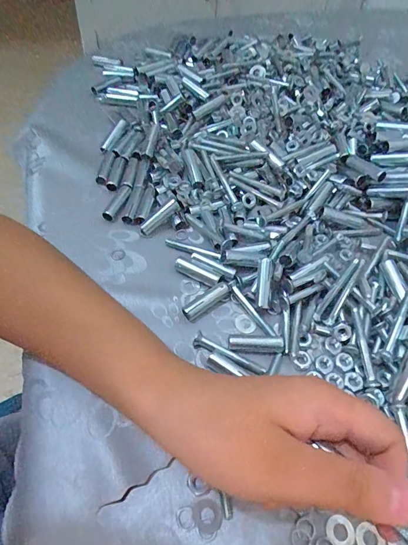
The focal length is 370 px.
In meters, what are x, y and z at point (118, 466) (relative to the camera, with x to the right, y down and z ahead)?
(-0.052, 0.117, 0.223)

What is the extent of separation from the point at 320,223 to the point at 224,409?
0.221 meters

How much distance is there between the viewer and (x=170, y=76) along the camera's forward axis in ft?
1.397

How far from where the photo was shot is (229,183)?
341 mm

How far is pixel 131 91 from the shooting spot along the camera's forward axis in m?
0.445

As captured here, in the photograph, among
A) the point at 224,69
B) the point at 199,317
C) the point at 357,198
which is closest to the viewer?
the point at 199,317

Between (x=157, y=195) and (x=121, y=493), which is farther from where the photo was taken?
(x=157, y=195)

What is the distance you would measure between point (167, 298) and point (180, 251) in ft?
0.151

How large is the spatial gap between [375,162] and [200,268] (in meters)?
0.201

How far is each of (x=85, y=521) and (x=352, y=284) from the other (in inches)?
9.08

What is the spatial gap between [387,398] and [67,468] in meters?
0.210

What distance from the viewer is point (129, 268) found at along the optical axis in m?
0.307

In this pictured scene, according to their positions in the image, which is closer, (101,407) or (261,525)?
(261,525)

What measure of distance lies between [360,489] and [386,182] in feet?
0.921

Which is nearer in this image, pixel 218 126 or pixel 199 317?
pixel 199 317

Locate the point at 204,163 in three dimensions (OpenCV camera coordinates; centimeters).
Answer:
(0.1, -10.6, 35.8)

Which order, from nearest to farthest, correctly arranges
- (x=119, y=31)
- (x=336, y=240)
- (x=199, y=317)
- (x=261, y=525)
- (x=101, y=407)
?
(x=261, y=525) < (x=101, y=407) < (x=199, y=317) < (x=336, y=240) < (x=119, y=31)

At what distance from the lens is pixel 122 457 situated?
226mm

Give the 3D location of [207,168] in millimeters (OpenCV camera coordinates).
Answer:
(3, -100, 354)

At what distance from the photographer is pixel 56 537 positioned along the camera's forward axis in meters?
0.206

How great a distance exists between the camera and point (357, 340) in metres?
0.268

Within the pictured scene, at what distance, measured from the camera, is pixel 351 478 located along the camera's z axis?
0.147 meters

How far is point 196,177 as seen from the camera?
343mm
